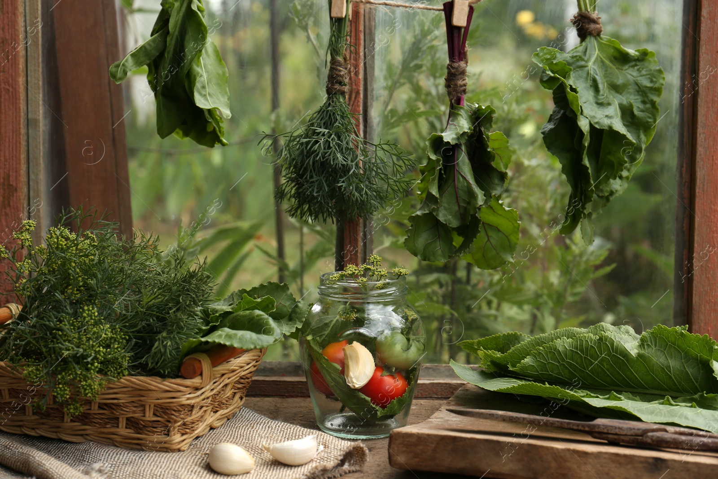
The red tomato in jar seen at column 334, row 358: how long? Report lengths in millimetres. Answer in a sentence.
Measured end to end, the red tomato in jar seen at column 334, row 358 is approximately 44 mm.
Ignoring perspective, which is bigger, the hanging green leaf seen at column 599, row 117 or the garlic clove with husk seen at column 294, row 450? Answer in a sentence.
If the hanging green leaf seen at column 599, row 117 and the garlic clove with husk seen at column 294, row 450 were placed side by side, the bigger would be the hanging green leaf.
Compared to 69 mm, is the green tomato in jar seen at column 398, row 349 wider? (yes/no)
no
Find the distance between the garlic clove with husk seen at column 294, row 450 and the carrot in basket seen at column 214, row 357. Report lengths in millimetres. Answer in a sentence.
The actual distance between the garlic clove with husk seen at column 294, row 450 and the carrot in basket seen at column 214, row 357 is close to 95 mm.
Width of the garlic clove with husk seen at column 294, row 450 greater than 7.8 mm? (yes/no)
yes
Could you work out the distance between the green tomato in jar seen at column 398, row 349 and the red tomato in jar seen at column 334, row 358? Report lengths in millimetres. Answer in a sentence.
A string stretched from the green tomato in jar seen at column 398, row 349 to the red tomato in jar seen at column 334, row 358 would measure 53 mm.
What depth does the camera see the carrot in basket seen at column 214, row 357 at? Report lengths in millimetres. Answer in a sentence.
The camera sees the carrot in basket seen at column 214, row 357 at a depth of 639 mm.
